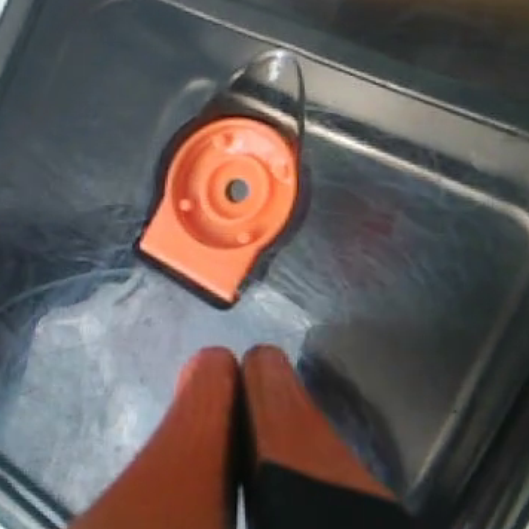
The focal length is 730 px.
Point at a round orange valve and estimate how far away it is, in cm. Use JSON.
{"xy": [231, 185], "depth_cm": 15.7}
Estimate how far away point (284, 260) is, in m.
0.159
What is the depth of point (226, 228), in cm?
15.5
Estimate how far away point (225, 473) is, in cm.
8.2
